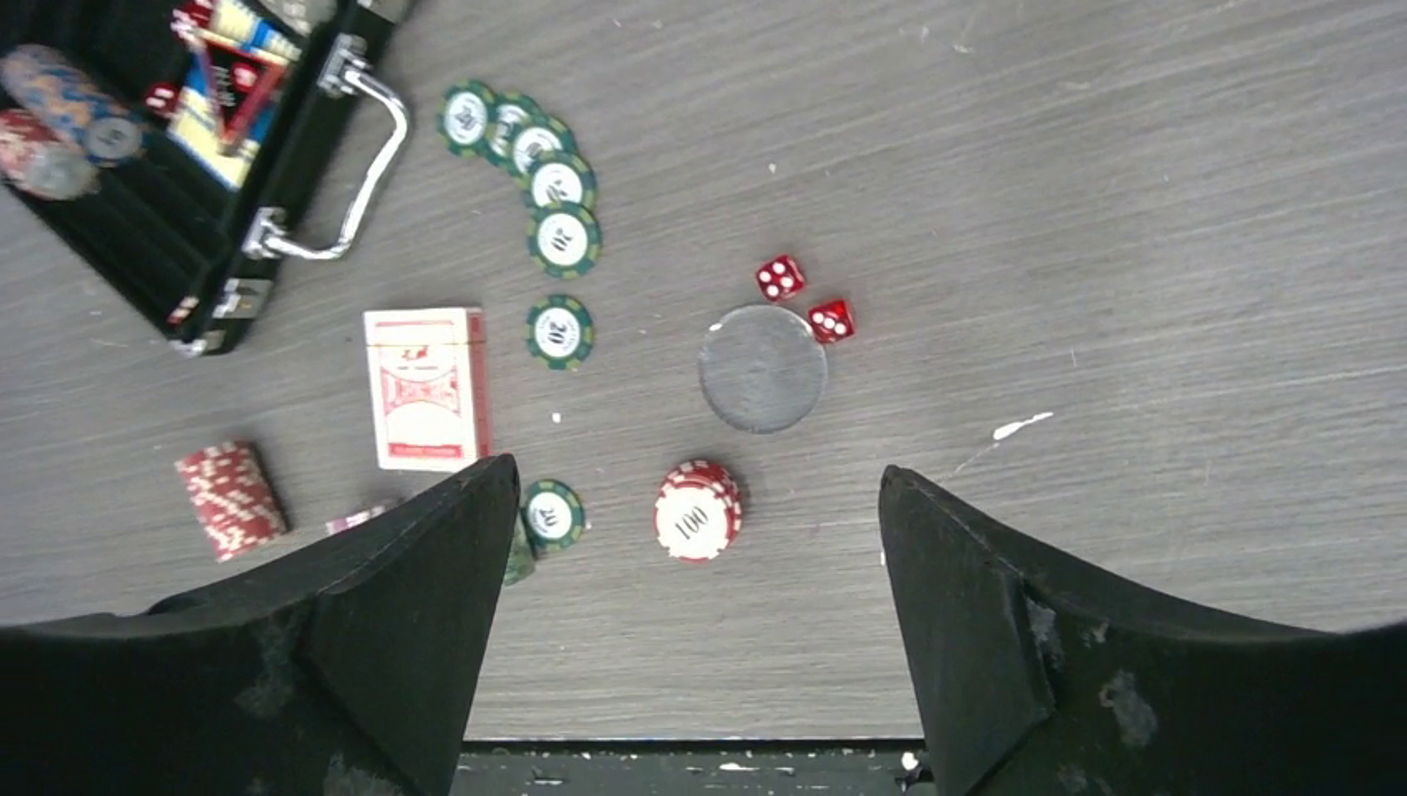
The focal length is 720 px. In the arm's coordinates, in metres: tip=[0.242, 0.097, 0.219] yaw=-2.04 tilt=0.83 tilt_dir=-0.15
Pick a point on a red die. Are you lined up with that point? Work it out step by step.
Red die: pixel (778, 274)
Going straight down, the gripper lands at: (843, 391)
Error right in the image: about -0.029 m
Error up in the image: about 0.055 m
Image right, in the arm's axes = (cos(yaw), sin(yaw)) = (cos(-2.04), sin(-2.04)) = (-0.452, -0.892)
Image up, in the arm's axes = (-sin(yaw), cos(yaw)) = (0.892, -0.452)
Move = error right * image right + error up * image up = -0.029 * (-0.452, -0.892) + 0.055 * (0.892, -0.452) = (0.062, 0.001) m
Goal = tip + move = (0.242, 0.097) + (0.062, 0.001) = (0.304, 0.098) m
Length of the move = sqrt(0.062^2 + 0.001^2) = 0.062 m
Lined up (within 0.02 m)? 0.062 >= 0.02, so no
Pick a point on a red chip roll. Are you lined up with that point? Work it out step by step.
Red chip roll: pixel (226, 488)
Going straight down, the gripper lands at: (843, 391)
Error right in the image: about -0.368 m
Error up in the image: about -0.069 m
Image right, in the arm's axes = (cos(yaw), sin(yaw)) = (cos(-2.04), sin(-2.04)) = (-0.452, -0.892)
Image up, in the arm's axes = (-sin(yaw), cos(yaw)) = (0.892, -0.452)
Move = error right * image right + error up * image up = -0.368 * (-0.452, -0.892) + (-0.069) * (0.892, -0.452) = (0.105, 0.359) m
Goal = tip + move = (0.242, 0.097) + (0.105, 0.359) = (0.347, 0.456) m
Length of the move = sqrt(0.105^2 + 0.359^2) = 0.374 m
Lined up (within 0.02 m)? 0.374 >= 0.02, so no
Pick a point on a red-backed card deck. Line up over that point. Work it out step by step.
Red-backed card deck: pixel (422, 340)
Going straight down, the gripper lands at: (843, 391)
Error right in the image: about -0.227 m
Error up in the image: about 0.023 m
Image right, in the arm's axes = (cos(yaw), sin(yaw)) = (cos(-2.04), sin(-2.04)) = (-0.452, -0.892)
Image up, in the arm's axes = (-sin(yaw), cos(yaw)) = (0.892, -0.452)
Move = error right * image right + error up * image up = -0.227 * (-0.452, -0.892) + 0.023 * (0.892, -0.452) = (0.123, 0.192) m
Goal = tip + move = (0.242, 0.097) + (0.123, 0.192) = (0.365, 0.289) m
Length of the move = sqrt(0.123^2 + 0.192^2) = 0.228 m
Lined up to begin with (within 0.02 m)? 0.228 >= 0.02, so no
